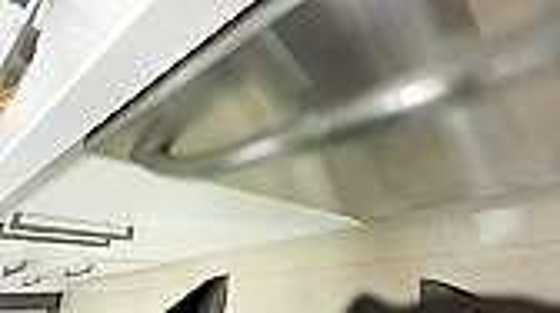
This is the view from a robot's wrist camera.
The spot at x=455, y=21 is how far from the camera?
~0.193 metres.
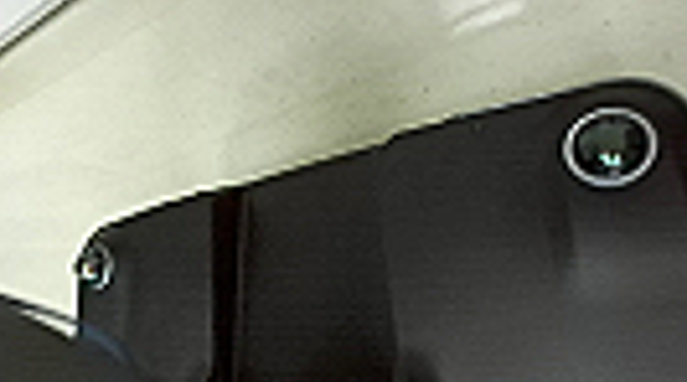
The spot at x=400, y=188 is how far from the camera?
~0.387 metres.
